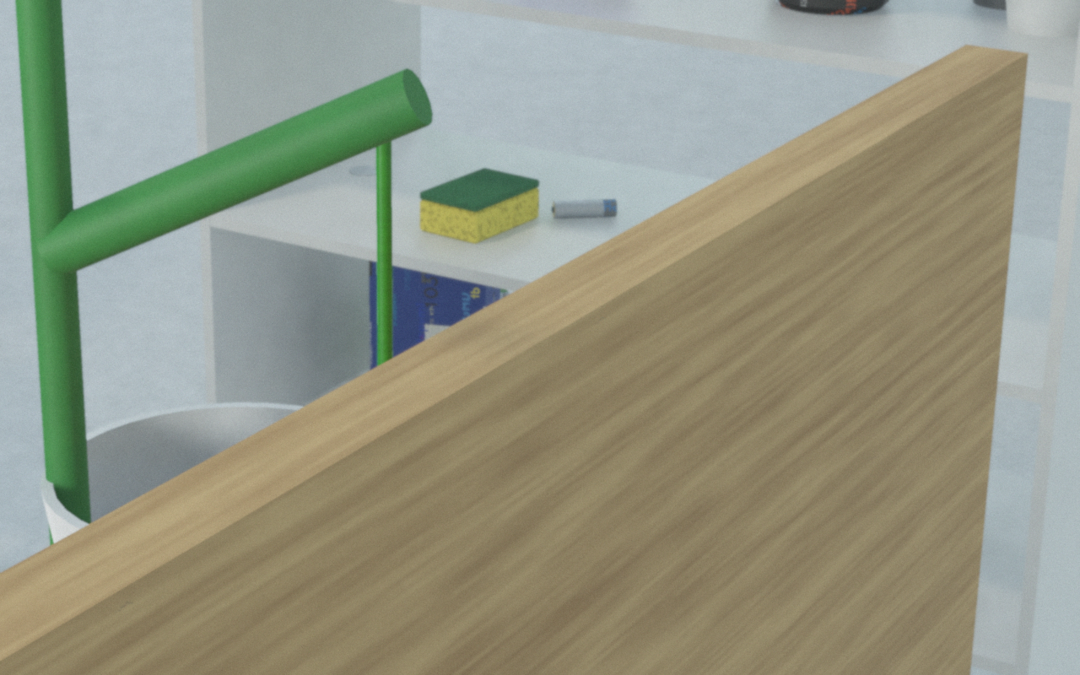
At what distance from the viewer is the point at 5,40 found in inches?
194.20

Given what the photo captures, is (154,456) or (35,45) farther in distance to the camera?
(154,456)

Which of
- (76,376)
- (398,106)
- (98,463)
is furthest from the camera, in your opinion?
(98,463)

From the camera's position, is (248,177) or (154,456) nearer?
(248,177)

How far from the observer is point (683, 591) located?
0.56 metres

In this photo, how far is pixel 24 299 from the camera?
3.44 m

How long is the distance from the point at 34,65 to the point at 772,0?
3.861 ft

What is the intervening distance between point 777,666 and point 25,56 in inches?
10.04

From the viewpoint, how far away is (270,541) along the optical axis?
40.2cm

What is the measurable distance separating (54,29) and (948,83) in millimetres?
269

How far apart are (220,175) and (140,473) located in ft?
0.37

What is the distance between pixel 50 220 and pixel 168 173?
1.26 inches

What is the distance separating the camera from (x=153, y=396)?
3.10 meters

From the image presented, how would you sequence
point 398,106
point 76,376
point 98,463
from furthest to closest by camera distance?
point 98,463, point 76,376, point 398,106

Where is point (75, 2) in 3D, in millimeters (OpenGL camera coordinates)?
(-1054, 761, -5288)

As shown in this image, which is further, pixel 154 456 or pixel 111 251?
pixel 154 456

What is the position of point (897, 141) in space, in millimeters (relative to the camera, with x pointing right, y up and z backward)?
(96, 53, -628)

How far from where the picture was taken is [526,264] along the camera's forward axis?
5.693ft

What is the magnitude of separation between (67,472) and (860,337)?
215 millimetres

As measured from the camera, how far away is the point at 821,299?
0.60 metres

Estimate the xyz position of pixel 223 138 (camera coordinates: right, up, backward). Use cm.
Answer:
(-24.9, 15.6, -183.1)

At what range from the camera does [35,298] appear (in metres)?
0.56

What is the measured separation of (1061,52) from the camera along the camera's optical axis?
5.024 feet
